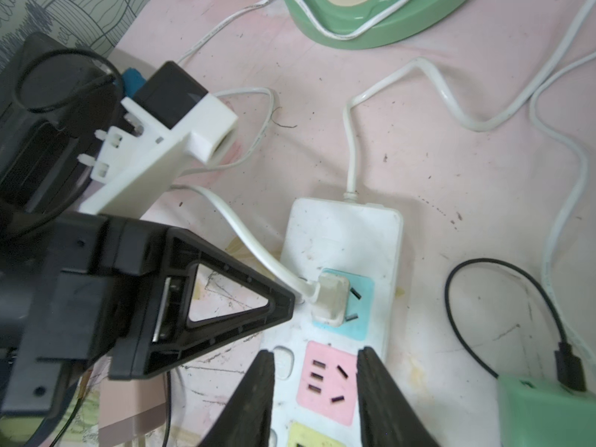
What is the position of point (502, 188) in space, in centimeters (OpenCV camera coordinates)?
(13.9, -2.2, 16.1)

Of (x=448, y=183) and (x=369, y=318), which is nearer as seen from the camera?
(x=369, y=318)

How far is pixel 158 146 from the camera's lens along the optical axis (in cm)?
13.4

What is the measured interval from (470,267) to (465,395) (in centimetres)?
7.1

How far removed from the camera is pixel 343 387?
14.3 cm

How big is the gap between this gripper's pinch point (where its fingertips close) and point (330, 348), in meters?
0.061

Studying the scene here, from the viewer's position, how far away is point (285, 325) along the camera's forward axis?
0.540 ft

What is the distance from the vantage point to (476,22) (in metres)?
0.195

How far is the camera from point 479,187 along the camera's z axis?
0.167m

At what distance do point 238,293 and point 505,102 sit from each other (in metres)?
0.246

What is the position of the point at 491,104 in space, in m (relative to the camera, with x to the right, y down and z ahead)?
(0.143, -0.082, 0.176)

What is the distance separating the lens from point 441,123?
18.6 cm

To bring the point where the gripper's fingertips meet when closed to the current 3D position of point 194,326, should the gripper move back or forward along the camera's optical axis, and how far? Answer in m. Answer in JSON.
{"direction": "forward", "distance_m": 0.041}

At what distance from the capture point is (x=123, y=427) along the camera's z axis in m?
0.191

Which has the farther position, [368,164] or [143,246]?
[368,164]

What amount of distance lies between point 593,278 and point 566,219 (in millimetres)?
34

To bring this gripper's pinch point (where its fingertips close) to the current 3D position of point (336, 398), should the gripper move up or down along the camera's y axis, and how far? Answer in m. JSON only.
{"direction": "down", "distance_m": 0.044}

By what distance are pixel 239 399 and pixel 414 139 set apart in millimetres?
193

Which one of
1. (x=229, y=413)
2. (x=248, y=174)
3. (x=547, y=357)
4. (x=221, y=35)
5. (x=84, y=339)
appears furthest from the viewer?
(x=221, y=35)

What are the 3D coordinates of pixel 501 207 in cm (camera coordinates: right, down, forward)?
(13.6, -1.0, 15.9)

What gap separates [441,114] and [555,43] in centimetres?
9.0

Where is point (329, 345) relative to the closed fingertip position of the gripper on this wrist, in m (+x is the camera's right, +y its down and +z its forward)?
(0.013, 0.019, 0.056)

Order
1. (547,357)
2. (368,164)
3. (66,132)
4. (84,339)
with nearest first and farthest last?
(84,339)
(547,357)
(368,164)
(66,132)

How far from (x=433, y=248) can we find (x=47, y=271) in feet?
0.651

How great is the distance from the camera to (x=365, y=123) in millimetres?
209

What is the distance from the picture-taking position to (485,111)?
17.7cm

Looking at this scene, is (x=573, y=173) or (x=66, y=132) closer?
(x=573, y=173)
